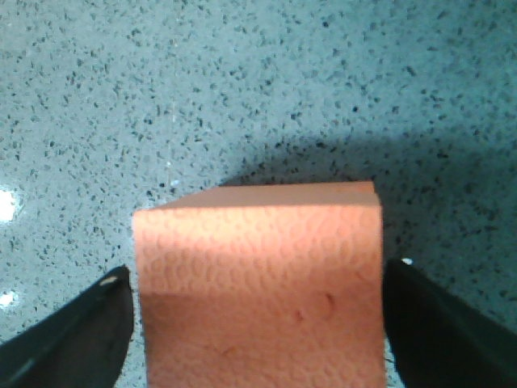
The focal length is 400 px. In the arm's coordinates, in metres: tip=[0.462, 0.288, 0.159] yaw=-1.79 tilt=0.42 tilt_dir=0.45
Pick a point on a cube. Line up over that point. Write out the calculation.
Cube: at (259, 282)
Where the gripper would land: (266, 293)
Gap right in the image ≈ 0.006 m
Gap up in the image ≈ 0.012 m
Image right, in the arm's axes = (cos(yaw), sin(yaw)) = (cos(-1.79), sin(-1.79)) = (-0.217, -0.976)
Image up, in the arm's axes = (-sin(yaw), cos(yaw)) = (0.976, -0.217)
Move = gap right * image right + gap up * image up = 0.006 * (-0.217, -0.976) + 0.012 * (0.976, -0.217) = (0.010, -0.008) m
New position = tip + move = (0.462, 0.288) + (0.010, -0.008) = (0.472, 0.280) m
Length of the move = sqrt(0.010^2 + (-0.008)^2) = 0.013 m
Lined up before the move (within 0.02 m)? 0.013 < 0.02, so yes
